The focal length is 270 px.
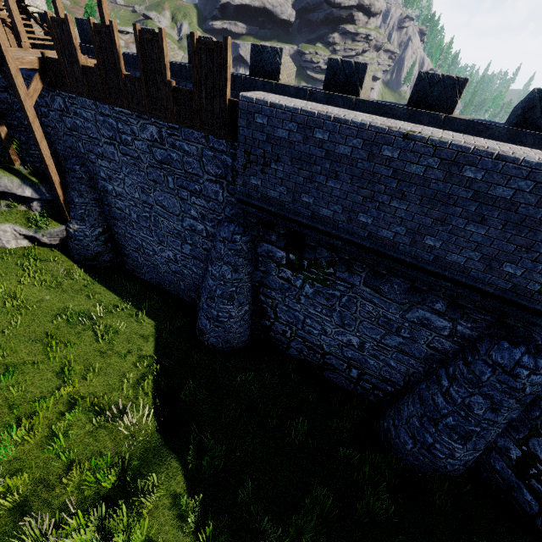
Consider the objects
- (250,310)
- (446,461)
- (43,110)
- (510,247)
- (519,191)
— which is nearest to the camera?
(519,191)

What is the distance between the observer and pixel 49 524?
5.69 metres

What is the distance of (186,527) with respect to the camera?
595 cm

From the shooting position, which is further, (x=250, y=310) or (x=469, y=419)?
(x=250, y=310)

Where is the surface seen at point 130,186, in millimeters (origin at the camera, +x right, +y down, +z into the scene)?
(-5701, -3428, 11023)

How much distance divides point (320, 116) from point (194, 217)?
5.94 meters

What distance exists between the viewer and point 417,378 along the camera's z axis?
8.61 meters

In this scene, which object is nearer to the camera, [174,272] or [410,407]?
[410,407]

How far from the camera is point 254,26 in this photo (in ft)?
245

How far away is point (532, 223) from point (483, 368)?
3.64m

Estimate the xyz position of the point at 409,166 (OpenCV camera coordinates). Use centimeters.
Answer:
(277, -209, 542)

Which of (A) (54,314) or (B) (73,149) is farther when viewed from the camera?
(B) (73,149)

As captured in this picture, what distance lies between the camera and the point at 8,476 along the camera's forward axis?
610 centimetres

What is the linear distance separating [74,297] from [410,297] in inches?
506

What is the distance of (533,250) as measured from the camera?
16.7 ft

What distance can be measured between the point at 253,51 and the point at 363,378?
12.5 meters

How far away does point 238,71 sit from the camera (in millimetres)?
76438

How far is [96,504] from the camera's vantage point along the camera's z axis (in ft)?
18.9

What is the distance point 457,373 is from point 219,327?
7.54 m

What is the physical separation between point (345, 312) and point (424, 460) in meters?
4.58

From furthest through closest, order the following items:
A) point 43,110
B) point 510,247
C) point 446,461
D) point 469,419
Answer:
point 43,110 > point 446,461 > point 469,419 > point 510,247

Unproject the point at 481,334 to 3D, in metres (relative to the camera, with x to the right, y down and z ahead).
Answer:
(5.34, 1.60, 6.88)

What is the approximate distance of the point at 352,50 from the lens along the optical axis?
74875mm
